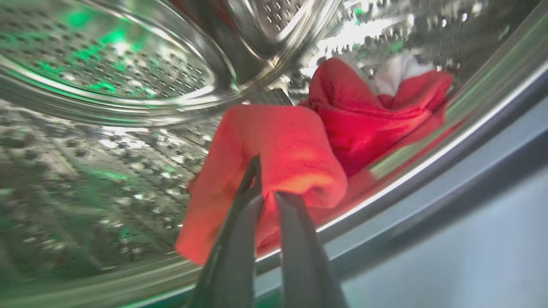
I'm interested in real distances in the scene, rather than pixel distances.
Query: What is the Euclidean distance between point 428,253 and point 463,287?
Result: 2.3 cm
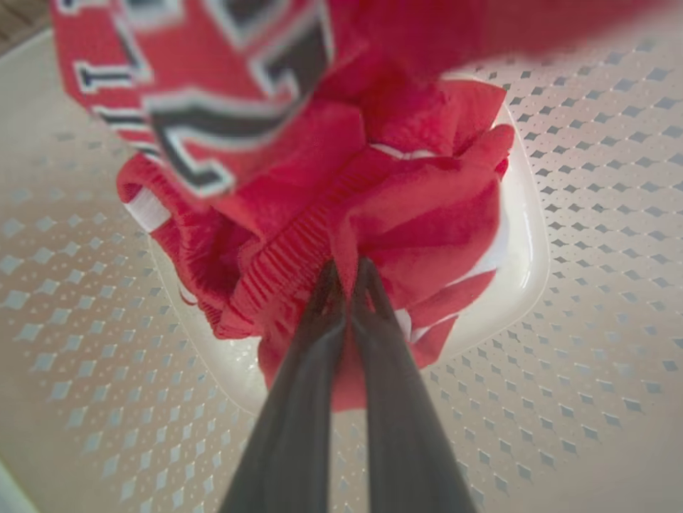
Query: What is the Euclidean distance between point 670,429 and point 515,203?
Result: 15.7 cm
